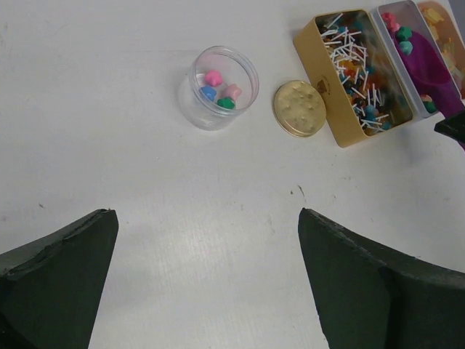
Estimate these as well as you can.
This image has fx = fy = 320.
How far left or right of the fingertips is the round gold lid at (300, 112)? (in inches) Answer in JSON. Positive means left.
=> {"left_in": -5.1}
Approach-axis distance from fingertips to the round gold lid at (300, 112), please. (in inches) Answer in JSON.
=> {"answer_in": 10.9}
